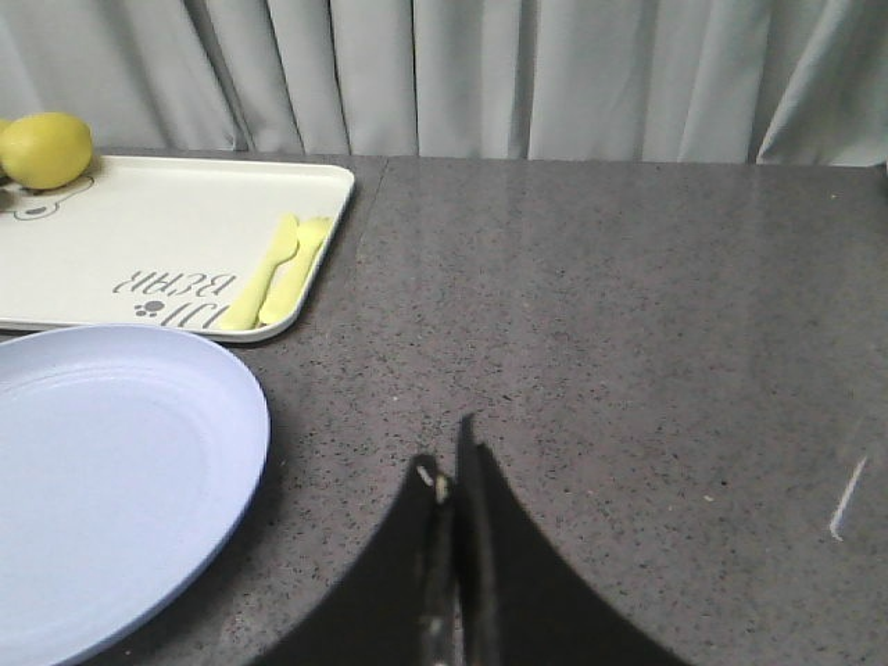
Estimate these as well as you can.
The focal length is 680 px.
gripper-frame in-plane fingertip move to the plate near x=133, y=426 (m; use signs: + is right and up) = [-0.180, -0.126]
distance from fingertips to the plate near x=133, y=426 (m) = 0.330
